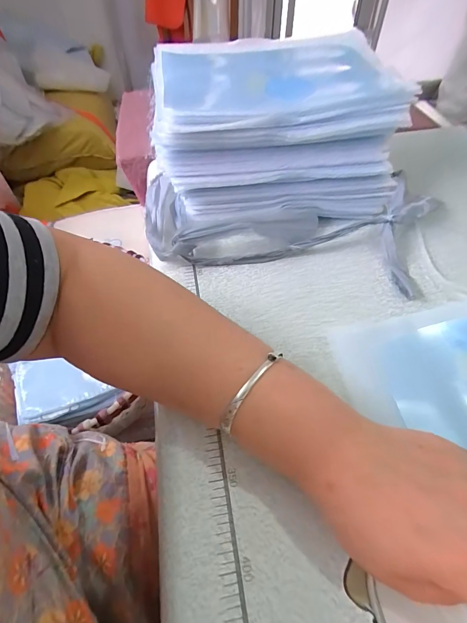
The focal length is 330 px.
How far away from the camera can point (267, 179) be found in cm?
35.2

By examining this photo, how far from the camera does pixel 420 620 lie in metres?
0.18

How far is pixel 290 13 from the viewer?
4.851 ft

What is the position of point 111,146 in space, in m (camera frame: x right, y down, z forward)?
(-0.551, -0.744, 1.496)

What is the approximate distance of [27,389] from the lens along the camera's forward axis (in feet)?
1.94

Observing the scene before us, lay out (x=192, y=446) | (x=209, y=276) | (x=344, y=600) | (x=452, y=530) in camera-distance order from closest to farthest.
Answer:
(x=452, y=530) < (x=344, y=600) < (x=192, y=446) < (x=209, y=276)

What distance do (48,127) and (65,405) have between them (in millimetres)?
1317

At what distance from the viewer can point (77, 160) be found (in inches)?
59.26

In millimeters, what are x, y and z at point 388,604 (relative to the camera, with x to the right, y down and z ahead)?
(86, 163, 185)

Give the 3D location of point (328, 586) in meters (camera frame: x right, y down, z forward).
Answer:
(0.054, 0.158, 0.191)

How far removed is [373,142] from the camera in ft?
1.09

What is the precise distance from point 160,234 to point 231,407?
0.773 feet

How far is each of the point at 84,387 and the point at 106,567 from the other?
326mm

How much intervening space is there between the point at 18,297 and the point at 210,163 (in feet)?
0.74

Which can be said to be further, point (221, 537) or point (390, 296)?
point (390, 296)

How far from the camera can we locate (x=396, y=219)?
1.149 feet

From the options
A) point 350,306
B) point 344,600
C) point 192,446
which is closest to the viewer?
point 344,600

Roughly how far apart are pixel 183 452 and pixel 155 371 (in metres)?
0.07

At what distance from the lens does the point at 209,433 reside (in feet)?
0.81

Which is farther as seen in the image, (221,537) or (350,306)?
(350,306)

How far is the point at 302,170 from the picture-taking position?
1.140 feet

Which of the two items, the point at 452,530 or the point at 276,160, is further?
the point at 276,160

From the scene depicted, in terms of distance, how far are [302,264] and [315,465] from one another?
219 millimetres
